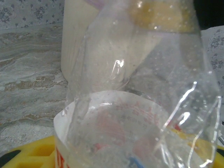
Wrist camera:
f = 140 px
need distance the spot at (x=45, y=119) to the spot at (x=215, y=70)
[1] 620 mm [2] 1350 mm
[1] 620 mm
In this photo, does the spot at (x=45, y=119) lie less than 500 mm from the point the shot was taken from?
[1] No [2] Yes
[2] Yes
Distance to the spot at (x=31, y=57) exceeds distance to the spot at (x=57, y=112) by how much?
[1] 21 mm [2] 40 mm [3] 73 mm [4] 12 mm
[3] 73 mm
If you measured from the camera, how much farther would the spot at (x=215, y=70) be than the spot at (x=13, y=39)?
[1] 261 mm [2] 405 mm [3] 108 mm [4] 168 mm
[3] 108 mm
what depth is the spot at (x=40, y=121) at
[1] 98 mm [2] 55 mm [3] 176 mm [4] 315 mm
[4] 315 mm
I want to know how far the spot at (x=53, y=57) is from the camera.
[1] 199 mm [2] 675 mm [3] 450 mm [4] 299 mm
[3] 450 mm
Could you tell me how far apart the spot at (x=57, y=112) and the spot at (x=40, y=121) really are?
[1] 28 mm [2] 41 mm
[2] 41 mm
